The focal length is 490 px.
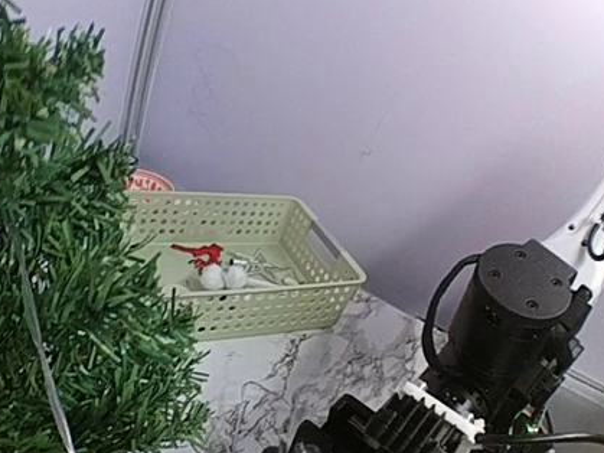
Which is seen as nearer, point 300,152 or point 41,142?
point 41,142

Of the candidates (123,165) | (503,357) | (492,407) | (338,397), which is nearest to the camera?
(123,165)

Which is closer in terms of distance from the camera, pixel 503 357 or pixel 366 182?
pixel 503 357

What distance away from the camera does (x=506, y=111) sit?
63.8 cm

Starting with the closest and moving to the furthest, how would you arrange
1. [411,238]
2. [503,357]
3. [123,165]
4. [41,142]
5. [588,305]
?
1. [41,142]
2. [123,165]
3. [503,357]
4. [588,305]
5. [411,238]

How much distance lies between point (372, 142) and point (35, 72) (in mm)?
657

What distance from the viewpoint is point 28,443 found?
0.546 ft

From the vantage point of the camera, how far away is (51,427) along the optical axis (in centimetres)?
17.7

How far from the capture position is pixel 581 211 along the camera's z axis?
347mm

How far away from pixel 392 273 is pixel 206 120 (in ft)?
1.38

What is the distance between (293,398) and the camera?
50.7 centimetres

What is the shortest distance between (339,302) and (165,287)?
22.0cm

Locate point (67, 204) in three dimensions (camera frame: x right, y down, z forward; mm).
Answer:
(-89, -8, 170)

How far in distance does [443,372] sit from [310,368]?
11.52 inches

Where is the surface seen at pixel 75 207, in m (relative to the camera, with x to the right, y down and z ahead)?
(-0.086, -0.007, 0.171)

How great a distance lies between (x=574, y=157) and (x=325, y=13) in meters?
0.43

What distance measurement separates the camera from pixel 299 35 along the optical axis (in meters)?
0.73

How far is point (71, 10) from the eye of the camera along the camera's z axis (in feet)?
2.12

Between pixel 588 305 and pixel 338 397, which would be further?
pixel 338 397

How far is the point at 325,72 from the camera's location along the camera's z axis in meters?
0.73

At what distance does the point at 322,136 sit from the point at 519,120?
0.31m

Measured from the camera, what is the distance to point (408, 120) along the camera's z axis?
0.70m

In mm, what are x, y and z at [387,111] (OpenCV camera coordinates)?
(129, -172, 713)
